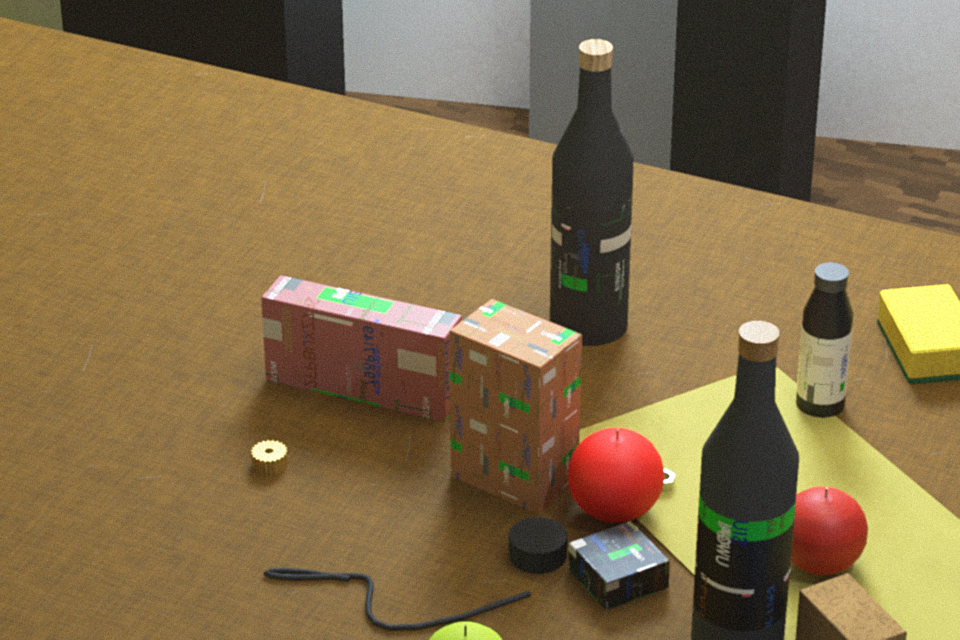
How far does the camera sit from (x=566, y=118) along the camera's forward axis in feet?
14.106

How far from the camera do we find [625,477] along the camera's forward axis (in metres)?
2.172

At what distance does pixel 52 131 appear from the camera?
9.197 ft

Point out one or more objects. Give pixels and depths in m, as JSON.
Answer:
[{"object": "bottle", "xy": [592, 210], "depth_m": 2.369}]

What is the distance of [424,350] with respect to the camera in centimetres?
231.3

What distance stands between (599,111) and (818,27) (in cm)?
136.3

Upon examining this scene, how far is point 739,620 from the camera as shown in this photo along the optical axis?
6.668ft

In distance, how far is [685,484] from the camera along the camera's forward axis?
7.432ft

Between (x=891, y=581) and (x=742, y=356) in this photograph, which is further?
(x=891, y=581)

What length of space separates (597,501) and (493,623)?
148 millimetres

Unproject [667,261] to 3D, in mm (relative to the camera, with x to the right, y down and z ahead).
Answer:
(189, -59, 2579)

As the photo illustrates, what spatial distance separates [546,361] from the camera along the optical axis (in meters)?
2.154

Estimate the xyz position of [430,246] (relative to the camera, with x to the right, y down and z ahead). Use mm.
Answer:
(-50, -75, 2604)

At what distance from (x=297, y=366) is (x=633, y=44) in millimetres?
1899

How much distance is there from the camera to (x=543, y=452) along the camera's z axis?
7.225 feet

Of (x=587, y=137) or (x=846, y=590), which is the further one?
(x=587, y=137)

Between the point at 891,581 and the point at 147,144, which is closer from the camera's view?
the point at 891,581

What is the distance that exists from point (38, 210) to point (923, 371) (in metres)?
0.928
